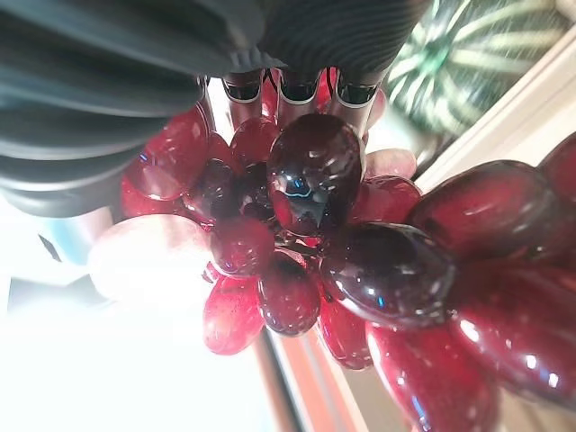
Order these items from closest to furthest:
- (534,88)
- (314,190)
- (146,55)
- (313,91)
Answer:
1. (146,55)
2. (314,190)
3. (313,91)
4. (534,88)

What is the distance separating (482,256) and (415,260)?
1.5 centimetres

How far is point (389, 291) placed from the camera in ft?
0.200

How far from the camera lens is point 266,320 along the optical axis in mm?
88

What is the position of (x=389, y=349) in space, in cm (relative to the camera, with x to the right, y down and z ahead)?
(2.6, 2.6, 6.6)

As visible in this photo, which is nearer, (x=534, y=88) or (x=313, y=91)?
(x=313, y=91)

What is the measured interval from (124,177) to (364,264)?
0.218 feet

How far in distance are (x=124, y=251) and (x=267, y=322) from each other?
0.150ft

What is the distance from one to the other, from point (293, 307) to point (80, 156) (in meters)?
0.063

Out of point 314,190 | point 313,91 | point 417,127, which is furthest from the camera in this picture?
point 417,127

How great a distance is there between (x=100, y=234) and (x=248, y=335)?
53 mm

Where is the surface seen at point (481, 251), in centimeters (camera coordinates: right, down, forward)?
(4.3, 0.3, 6.1)

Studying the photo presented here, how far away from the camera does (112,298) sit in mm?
80

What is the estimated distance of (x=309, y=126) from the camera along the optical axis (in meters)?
0.072

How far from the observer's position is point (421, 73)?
41.0cm

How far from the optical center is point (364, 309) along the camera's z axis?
0.216 ft

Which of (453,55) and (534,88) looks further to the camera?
(453,55)

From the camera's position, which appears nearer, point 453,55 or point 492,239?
point 492,239

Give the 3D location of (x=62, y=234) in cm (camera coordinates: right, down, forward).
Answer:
(-5.5, 0.0, 7.3)

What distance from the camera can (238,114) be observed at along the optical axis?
4.90 inches

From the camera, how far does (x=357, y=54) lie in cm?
7.6

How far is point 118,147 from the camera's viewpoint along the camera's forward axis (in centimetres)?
5.4
